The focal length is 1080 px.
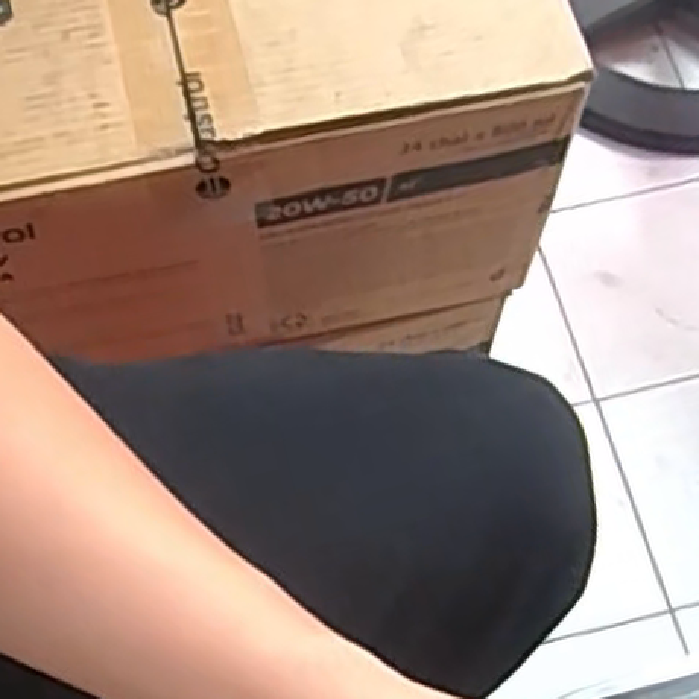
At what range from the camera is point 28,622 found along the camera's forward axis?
1.019ft

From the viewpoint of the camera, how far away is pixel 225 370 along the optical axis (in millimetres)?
428

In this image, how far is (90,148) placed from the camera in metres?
0.538

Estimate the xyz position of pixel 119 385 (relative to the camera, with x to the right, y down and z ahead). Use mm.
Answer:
(-90, 14, 420)

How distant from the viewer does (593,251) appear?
3.498ft

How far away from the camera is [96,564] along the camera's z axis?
0.298 metres

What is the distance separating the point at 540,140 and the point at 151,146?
0.208 metres

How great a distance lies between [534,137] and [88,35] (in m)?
0.239

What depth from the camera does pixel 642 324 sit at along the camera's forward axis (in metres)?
1.040

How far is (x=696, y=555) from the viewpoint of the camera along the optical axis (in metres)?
0.941

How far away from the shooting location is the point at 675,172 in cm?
113.2

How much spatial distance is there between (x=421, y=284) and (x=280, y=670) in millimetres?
430

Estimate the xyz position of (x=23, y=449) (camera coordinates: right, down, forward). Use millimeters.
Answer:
(-92, 28, 302)

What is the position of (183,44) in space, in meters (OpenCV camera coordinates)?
(-0.085, -0.154, 0.564)

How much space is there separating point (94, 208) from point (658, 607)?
2.035ft

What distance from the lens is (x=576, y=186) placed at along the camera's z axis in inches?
43.04

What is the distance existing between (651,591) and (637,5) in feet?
2.009
